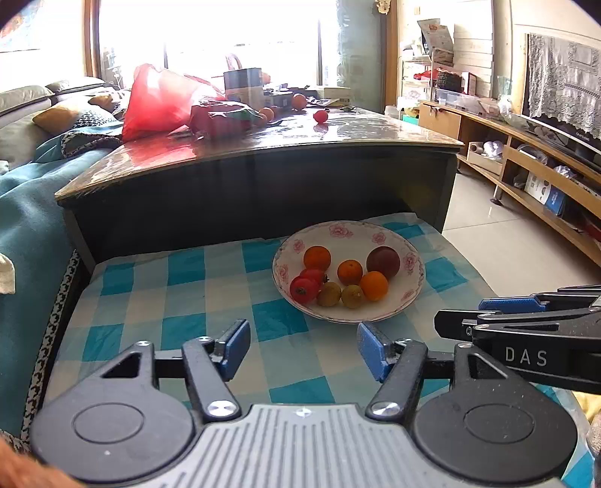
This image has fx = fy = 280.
- Is the spot at pixel 73,225 set back farther from the camera than the spot at pixel 95,91?
1. No 2. Yes
- 1
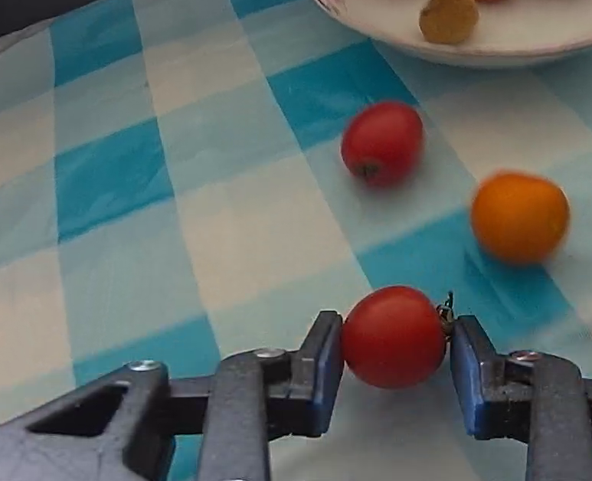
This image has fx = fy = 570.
- Is the spot at pixel 158,381 set back farther from the camera than the spot at pixel 455,197?
1. No 2. Yes
- 1
